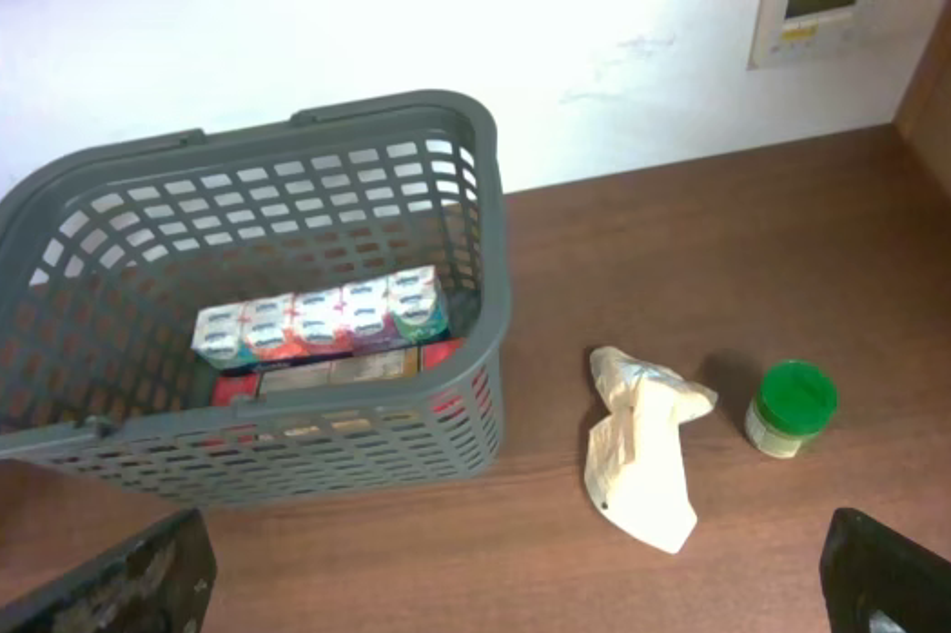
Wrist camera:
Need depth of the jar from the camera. Close to 523 mm.
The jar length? I make the jar about 97 mm.
